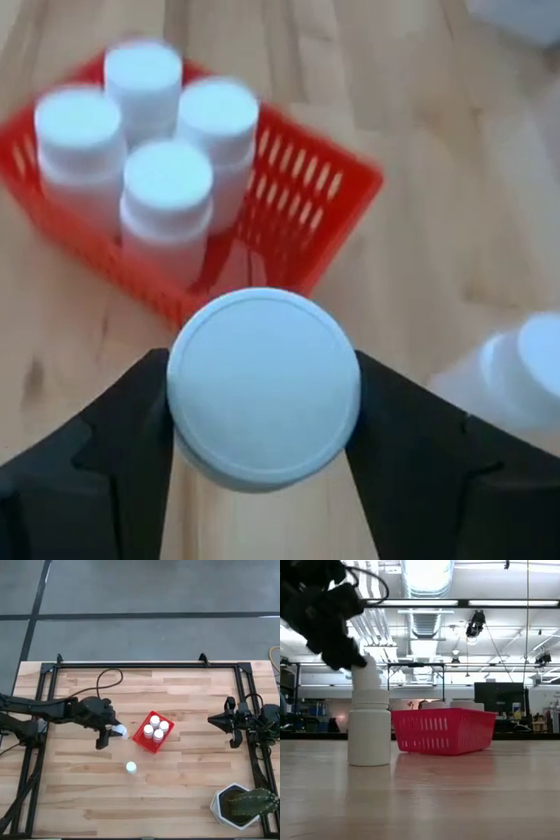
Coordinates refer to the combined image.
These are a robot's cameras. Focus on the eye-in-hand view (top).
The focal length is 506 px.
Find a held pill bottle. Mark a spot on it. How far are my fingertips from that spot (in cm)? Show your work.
Where the fingertips would meet: pixel (258, 373), depth ≈ 11.0 cm
Held pill bottle: pixel (262, 387), depth ≈ 9.1 cm
Forward = object depth - fingertip depth = 9.1 - 11.0 = -1.9 cm
Right of the fingertips ≈ -0.1 cm
Down from the fingertips ≈ -0.1 cm
Straight-line distance = √(forward² + right² + down²) = √((-1.9)² + (-0.1)² + (-0.1)²) = 1.9 cm
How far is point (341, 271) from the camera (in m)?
0.272
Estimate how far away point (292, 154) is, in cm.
24.7
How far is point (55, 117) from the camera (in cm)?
20.5
